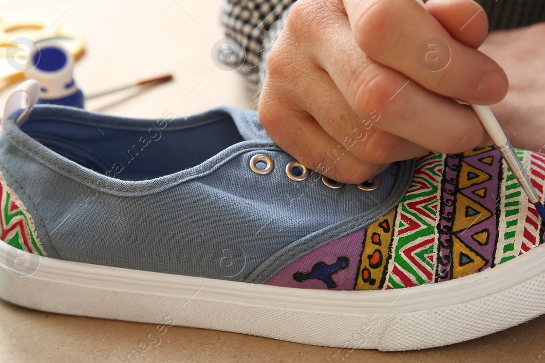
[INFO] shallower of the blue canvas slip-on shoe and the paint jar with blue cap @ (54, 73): the blue canvas slip-on shoe
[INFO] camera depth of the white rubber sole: 13 inches
